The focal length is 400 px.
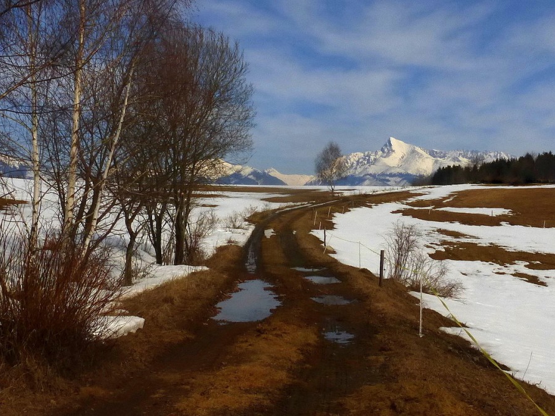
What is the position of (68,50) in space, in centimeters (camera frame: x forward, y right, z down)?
(552, -287, -217)

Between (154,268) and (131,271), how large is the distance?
2.02 meters

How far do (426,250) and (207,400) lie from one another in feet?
91.6

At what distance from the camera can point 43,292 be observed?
481 centimetres

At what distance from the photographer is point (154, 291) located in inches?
406

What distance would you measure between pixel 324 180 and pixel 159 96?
219ft

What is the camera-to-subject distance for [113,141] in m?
7.92

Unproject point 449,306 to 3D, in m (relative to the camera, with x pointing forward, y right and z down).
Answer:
(13.84, 6.10, 3.50)

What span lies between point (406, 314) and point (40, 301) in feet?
29.2

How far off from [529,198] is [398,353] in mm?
63031

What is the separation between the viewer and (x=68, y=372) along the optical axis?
523 centimetres

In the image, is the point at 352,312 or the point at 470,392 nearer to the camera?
the point at 470,392

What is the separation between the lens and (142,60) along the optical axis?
318 inches

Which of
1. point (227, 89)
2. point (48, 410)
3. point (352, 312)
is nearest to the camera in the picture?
point (48, 410)

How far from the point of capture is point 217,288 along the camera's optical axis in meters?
12.8

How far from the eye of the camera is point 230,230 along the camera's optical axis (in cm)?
2996

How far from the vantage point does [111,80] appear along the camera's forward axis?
7.76 m

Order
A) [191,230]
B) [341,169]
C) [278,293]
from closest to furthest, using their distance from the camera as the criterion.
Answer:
[278,293] → [191,230] → [341,169]

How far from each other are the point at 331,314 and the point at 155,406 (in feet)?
21.1

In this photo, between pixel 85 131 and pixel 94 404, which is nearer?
pixel 94 404

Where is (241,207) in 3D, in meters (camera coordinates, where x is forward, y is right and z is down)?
(52.69, -4.70, -0.04)

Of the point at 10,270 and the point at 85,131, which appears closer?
the point at 10,270

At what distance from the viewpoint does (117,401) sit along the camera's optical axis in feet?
16.3
